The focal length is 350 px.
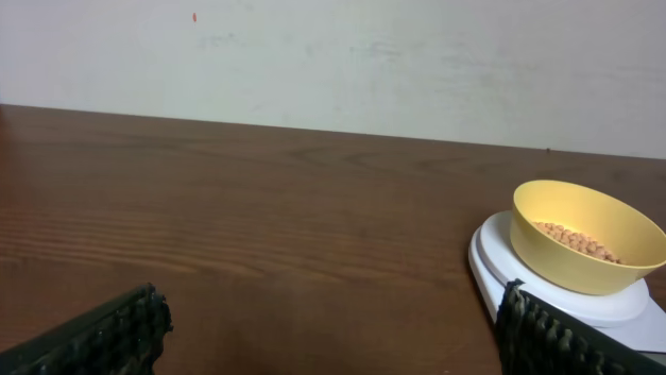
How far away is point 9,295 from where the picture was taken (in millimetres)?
273

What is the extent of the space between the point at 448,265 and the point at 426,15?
379mm

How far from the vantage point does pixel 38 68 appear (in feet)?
1.834

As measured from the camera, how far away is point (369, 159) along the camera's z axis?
53.1cm

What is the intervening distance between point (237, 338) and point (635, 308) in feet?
1.052

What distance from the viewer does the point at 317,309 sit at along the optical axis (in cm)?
28.9

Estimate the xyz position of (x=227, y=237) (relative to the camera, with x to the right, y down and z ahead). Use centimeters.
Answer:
(-10.8, 5.1, 35.4)

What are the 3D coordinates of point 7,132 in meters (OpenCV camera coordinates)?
(-0.476, -0.081, 0.504)

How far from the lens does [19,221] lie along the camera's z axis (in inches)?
13.62

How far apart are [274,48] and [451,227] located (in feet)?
1.243

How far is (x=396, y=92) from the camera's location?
57.8 centimetres

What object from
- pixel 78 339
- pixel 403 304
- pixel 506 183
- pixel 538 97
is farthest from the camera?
pixel 538 97

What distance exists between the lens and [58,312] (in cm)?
26.3

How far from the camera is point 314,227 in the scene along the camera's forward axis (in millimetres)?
381

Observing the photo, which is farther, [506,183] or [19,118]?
[19,118]

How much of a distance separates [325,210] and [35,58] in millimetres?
542

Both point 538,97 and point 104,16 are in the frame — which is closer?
point 104,16
